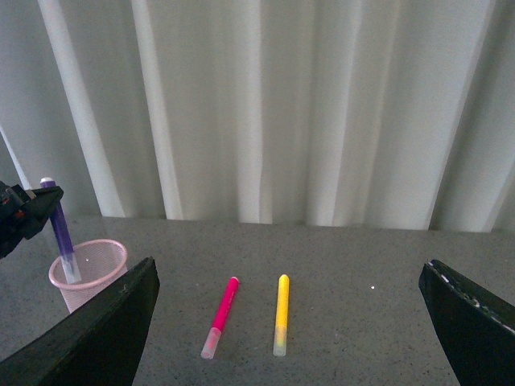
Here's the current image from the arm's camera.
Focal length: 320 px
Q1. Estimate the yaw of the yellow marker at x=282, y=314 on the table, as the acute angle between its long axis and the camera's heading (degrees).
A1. 7

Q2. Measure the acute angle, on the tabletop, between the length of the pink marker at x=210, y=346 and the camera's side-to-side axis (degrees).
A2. 78

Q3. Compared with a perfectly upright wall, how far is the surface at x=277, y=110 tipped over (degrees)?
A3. 1

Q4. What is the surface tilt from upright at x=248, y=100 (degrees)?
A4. 2

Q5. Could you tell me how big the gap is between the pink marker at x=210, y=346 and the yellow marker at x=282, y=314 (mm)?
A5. 61

